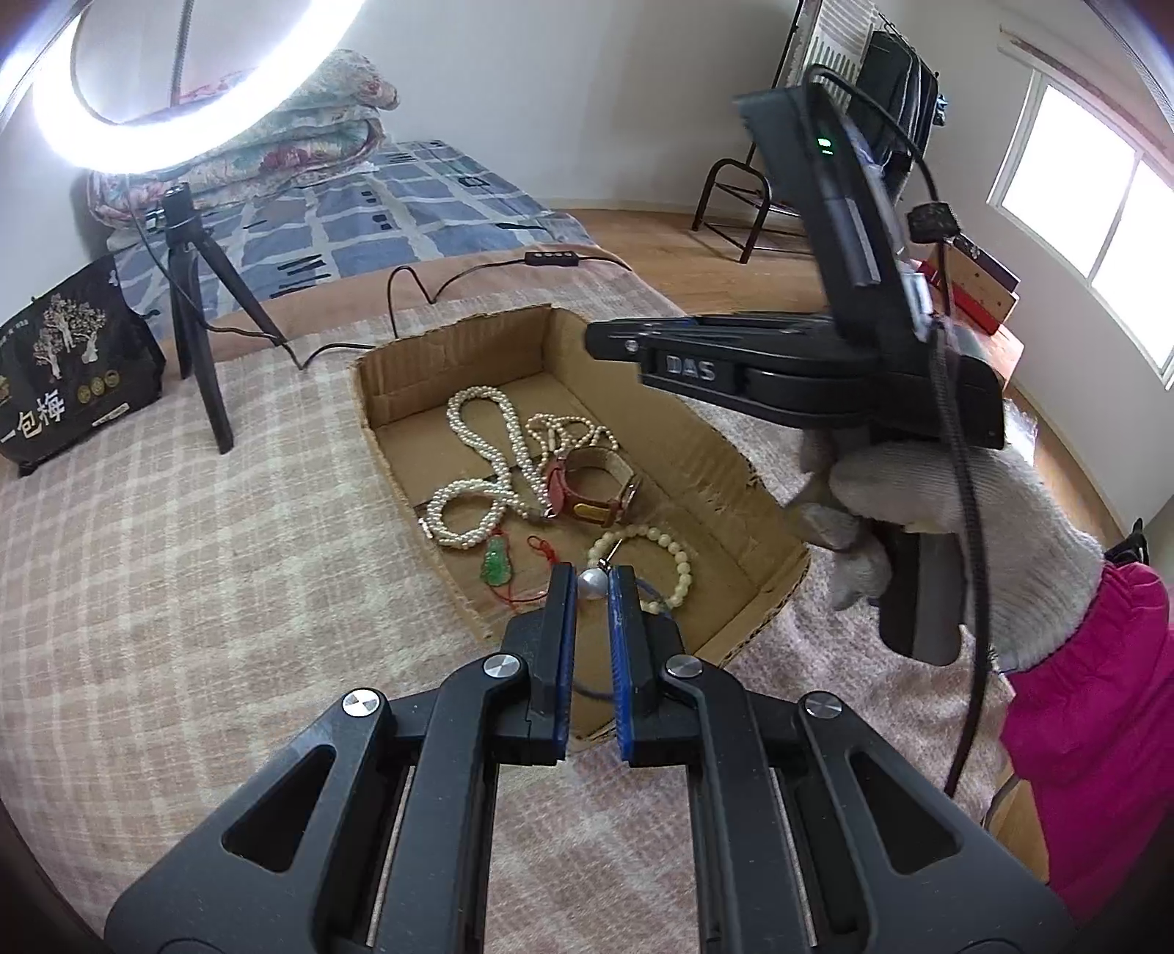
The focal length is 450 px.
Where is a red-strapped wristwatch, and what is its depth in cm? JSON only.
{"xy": [601, 459], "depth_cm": 30.6}
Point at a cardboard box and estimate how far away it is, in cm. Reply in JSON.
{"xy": [703, 492], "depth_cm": 28.7}
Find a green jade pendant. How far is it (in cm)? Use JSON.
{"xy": [495, 568], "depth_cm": 24.2}
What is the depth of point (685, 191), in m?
1.843
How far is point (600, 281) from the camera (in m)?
0.510
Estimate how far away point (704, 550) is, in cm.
27.7
